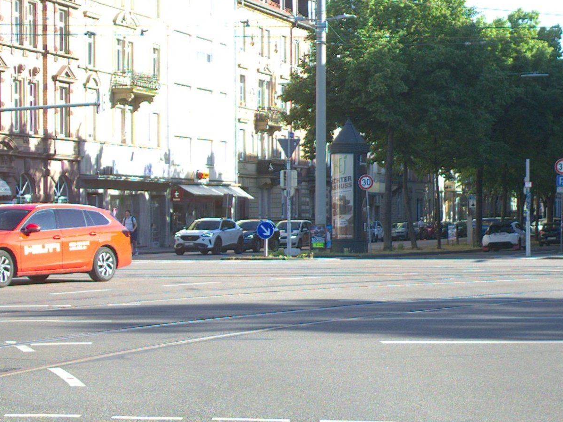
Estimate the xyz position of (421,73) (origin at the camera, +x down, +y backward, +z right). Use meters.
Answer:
(-5.85, -69.41, 6.00)

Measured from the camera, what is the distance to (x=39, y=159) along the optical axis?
71.9 m

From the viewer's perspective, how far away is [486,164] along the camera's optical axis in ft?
258

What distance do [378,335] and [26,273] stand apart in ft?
39.2

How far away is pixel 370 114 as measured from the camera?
71.0m

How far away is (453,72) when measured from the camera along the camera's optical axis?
68074mm

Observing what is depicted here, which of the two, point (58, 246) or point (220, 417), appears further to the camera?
point (58, 246)

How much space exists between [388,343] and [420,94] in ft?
178

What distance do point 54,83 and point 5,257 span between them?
46350 millimetres

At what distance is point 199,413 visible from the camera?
36.4ft

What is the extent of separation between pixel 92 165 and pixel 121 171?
286 centimetres

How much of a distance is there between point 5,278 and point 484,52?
4171cm

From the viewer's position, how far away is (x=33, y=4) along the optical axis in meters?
72.0

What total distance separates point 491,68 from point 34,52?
20.1 meters

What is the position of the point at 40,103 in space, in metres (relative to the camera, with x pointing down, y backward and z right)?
(-4.72, -72.13, -10.70)

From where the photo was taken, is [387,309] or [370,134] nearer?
[387,309]

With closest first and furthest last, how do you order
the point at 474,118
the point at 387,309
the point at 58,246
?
the point at 387,309 → the point at 58,246 → the point at 474,118

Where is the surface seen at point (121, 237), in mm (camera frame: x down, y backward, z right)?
(491, -30370, -3004)

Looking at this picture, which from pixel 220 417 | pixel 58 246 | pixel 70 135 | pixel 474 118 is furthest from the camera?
pixel 70 135

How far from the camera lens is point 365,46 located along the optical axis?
68974 millimetres

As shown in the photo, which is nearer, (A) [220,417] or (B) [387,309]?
(A) [220,417]

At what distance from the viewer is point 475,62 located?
7090cm

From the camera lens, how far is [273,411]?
11333 mm
